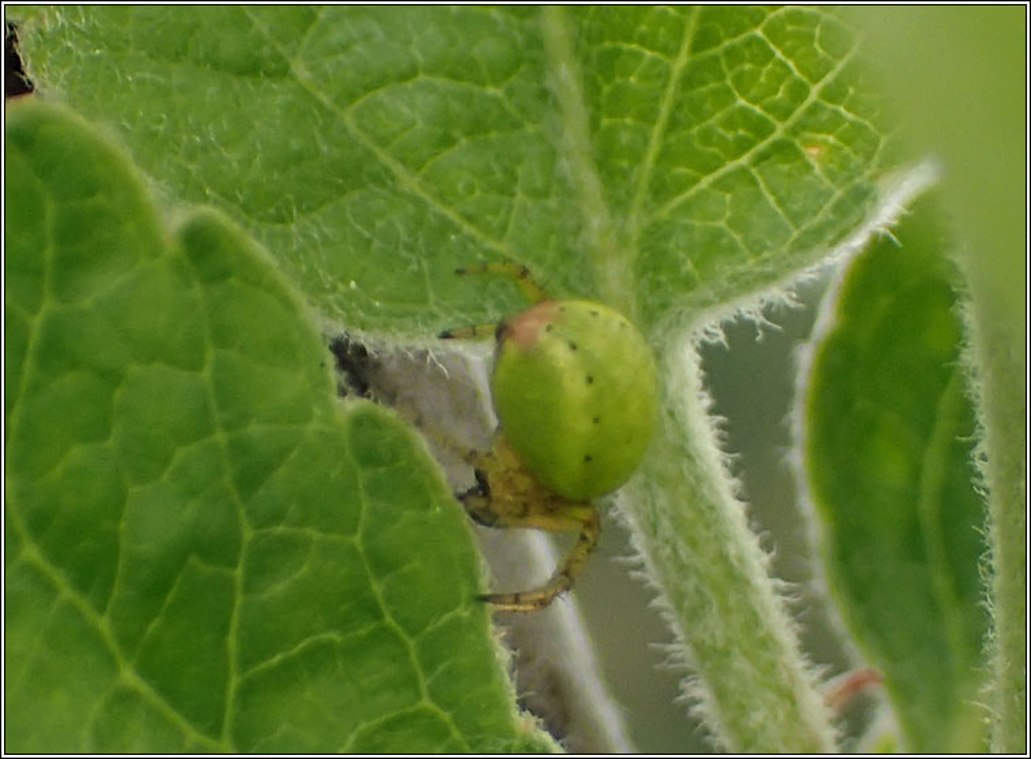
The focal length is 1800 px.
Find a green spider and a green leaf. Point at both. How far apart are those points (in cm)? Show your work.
Green spider: pixel (558, 420), depth ≈ 4.5 cm
Green leaf: pixel (490, 142), depth ≈ 4.3 cm
Gap across the image ≈ 0.7 cm
Depth gap = 4.5 - 4.3 = 0.2 cm
Total distance = √(gap across the image² + depth gap²) = √(0.7² + 0.2²) = 0.7 cm
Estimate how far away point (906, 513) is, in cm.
4.9
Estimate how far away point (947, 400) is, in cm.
4.9
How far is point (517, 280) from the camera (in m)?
0.04
